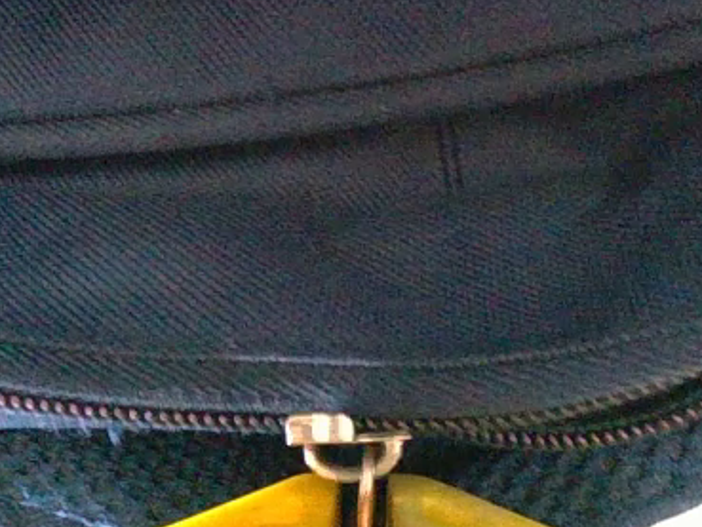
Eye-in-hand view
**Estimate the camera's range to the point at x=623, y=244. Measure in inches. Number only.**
3

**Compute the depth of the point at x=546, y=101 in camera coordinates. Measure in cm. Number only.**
9

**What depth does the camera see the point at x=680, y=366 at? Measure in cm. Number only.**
8

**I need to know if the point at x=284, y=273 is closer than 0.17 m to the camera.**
yes

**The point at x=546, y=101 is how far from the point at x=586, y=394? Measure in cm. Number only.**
3

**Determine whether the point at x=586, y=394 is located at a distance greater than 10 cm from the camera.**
no

